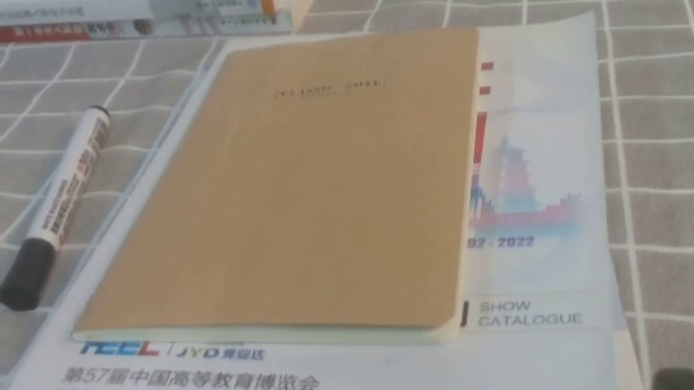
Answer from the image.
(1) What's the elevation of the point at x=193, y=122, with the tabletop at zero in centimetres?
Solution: 2.1
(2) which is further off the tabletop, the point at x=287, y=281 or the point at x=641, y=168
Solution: point at x=287, y=281
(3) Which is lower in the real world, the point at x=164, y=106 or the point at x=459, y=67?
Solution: point at x=164, y=106
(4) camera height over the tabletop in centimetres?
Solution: 21.9
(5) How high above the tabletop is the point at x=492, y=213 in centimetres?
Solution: 1.7
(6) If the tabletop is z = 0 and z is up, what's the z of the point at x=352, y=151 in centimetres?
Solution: 2.5
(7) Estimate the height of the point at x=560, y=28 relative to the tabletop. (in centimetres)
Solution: 1.9
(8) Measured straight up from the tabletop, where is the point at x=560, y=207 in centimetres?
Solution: 1.8
